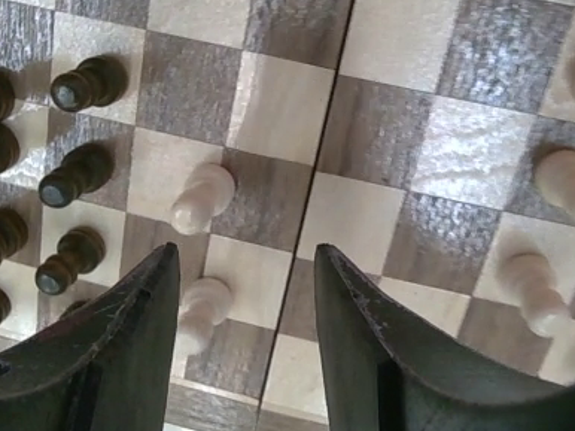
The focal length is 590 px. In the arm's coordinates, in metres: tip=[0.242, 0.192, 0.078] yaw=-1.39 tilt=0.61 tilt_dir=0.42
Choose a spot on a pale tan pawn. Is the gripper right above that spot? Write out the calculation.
Pale tan pawn: pixel (568, 181)
Going straight down, the gripper lands at: (270, 205)
Error right in the image ≈ 0.083 m
Error up in the image ≈ 0.017 m
Image right, in the arm's axes = (cos(yaw), sin(yaw)) = (cos(-1.39), sin(-1.39)) = (0.180, -0.984)
Image up, in the arm's axes = (-sin(yaw), cos(yaw)) = (0.984, 0.180)
Move = error right · image right + error up · image up = 0.083 · (0.180, -0.984) + 0.017 · (0.984, 0.180) = (0.032, -0.079) m
New position = tip + move = (0.242, 0.192) + (0.032, -0.079) = (0.274, 0.113) m
Length of the move = √(0.032² + (-0.079)²) = 0.085 m
Lined up (within 0.02 m)? 0.085 ≥ 0.02, so no
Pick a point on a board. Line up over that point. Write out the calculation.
Board: pixel (367, 2)
Going straight down, the gripper lands at: (270, 205)
Error right in the image ≈ 0.027 m
Error up in the image ≈ 0.063 m
Image right, in the arm's axes = (cos(yaw), sin(yaw)) = (cos(-1.39), sin(-1.39)) = (0.180, -0.984)
Image up, in the arm's axes = (-sin(yaw), cos(yaw)) = (0.984, 0.180)
Move = error right · image right + error up · image up = 0.027 · (0.180, -0.984) + 0.063 · (0.984, 0.180) = (0.067, -0.015) m
New position = tip + move = (0.242, 0.192) + (0.067, -0.015) = (0.309, 0.177) m
Length of the move = √(0.067² + (-0.015)²) = 0.069 m
Lined up already (within 0.02 m)? 0.069 ≥ 0.02, so no
